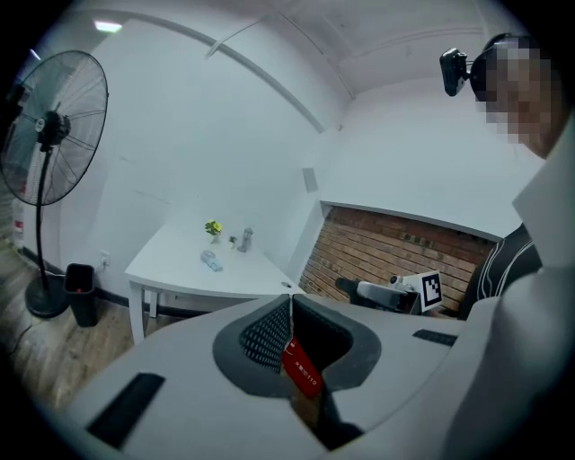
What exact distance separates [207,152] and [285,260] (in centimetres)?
103.2

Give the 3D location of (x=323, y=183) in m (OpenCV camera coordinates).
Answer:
(0.326, -0.414, 1.183)

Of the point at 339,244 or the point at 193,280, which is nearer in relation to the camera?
the point at 193,280

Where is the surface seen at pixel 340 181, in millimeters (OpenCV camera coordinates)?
(454, -414, 1112)

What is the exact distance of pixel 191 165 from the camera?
27.97 inches

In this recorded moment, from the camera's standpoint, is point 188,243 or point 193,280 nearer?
point 193,280

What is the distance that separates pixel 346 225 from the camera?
1.096 meters

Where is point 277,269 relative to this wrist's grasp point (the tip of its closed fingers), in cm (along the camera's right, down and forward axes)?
(-8.7, 23.3, 83.4)

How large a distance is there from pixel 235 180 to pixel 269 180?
0.867 ft

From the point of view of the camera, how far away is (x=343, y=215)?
3.756 feet

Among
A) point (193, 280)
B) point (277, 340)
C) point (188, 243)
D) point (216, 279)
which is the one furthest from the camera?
point (188, 243)

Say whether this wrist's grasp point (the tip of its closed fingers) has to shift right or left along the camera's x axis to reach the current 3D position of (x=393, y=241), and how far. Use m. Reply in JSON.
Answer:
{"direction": "right", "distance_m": 0.706}

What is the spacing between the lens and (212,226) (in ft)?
2.586

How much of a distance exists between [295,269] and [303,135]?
1249 mm

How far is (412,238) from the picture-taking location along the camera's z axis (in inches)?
27.17

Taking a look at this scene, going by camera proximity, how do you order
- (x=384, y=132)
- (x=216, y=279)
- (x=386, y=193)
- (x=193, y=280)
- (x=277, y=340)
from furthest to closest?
(x=384, y=132)
(x=386, y=193)
(x=216, y=279)
(x=193, y=280)
(x=277, y=340)

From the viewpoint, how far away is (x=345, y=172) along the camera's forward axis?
1097 millimetres

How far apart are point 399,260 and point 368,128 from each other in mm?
1212

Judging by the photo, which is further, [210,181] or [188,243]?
[210,181]

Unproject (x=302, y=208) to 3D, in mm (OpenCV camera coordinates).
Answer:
(131, -187, 1244)

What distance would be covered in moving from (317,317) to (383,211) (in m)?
0.988

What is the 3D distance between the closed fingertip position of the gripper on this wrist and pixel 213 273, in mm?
548

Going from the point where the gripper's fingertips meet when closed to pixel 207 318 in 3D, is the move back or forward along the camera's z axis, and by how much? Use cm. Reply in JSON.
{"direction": "back", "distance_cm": 4.7}

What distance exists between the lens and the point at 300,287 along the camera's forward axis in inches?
48.21

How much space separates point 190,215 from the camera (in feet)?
2.567

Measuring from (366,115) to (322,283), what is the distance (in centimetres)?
176.7

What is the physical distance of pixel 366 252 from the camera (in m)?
0.903
